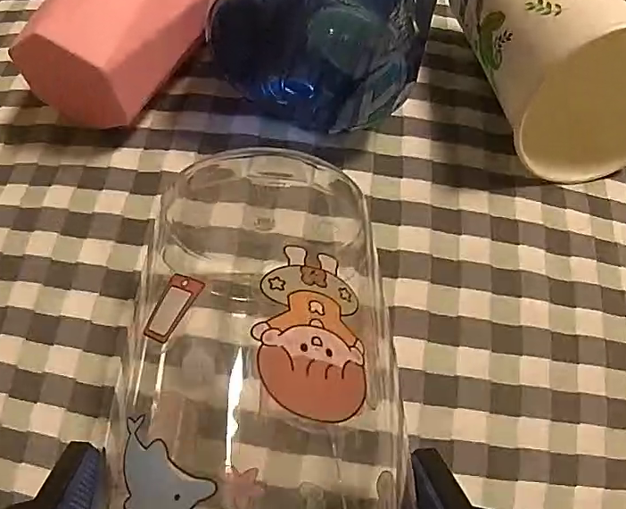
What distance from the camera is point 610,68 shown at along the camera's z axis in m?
0.143

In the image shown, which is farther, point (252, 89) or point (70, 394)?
point (252, 89)

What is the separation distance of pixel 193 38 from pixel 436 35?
103 mm

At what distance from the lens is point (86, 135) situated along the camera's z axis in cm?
19.0

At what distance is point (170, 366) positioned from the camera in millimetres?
99

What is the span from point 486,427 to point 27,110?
0.203m

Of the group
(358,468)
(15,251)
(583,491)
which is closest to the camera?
(358,468)

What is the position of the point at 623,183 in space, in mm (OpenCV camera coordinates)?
(121, -30, 189)

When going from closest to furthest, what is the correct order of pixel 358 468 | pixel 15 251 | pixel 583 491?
pixel 358 468 → pixel 583 491 → pixel 15 251

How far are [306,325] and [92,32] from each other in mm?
118

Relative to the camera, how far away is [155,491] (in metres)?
0.085

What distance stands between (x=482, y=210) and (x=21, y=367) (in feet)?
0.514

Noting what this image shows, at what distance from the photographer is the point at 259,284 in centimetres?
11.0

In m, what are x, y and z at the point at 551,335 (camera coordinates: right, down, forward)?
(0.075, 0.023, 0.159)

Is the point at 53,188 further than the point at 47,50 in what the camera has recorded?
Yes

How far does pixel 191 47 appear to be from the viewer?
0.188 metres

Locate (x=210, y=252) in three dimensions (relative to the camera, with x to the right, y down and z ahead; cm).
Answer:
(-2.2, -0.1, 11.7)

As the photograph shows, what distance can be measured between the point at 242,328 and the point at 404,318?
0.072 metres

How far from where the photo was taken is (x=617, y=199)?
185mm

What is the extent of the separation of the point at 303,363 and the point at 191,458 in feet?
0.087

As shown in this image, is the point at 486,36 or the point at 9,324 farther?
the point at 486,36

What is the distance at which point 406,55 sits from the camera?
0.160 meters

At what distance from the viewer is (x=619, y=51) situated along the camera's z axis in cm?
13.7
